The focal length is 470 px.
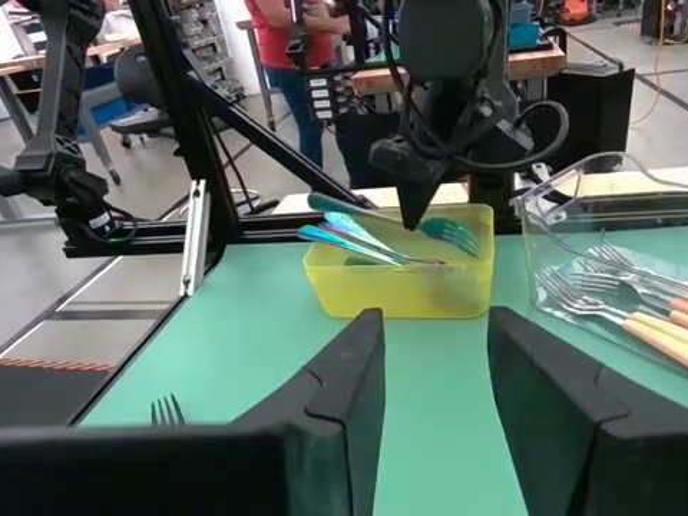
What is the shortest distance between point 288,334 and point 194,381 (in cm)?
9.6

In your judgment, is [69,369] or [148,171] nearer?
[69,369]

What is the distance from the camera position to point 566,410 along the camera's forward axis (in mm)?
64

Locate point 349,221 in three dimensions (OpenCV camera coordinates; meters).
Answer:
(0.007, -0.041, 0.520)

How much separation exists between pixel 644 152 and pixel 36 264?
3617 millimetres

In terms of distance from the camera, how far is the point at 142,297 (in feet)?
7.433

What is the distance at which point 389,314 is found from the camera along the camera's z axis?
0.459 m

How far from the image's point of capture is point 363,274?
436mm

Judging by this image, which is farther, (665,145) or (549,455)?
(665,145)

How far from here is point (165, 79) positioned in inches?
21.75

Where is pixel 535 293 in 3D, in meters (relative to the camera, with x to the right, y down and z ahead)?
(0.190, 0.035, 0.445)

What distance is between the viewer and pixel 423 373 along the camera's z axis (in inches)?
15.44

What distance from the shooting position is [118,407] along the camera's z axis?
1.401ft

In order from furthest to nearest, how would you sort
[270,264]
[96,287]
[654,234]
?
1. [96,287]
2. [270,264]
3. [654,234]

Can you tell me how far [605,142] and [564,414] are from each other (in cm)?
276.3

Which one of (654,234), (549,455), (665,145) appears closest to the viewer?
(549,455)

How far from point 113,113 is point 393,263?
3.726 m

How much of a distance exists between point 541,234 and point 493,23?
263 millimetres

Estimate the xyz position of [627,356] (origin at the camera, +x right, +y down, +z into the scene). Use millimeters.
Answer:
(233, 81, 361)

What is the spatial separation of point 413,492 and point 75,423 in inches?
11.86

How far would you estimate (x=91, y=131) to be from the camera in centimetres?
345.3

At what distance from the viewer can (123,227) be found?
0.746 metres
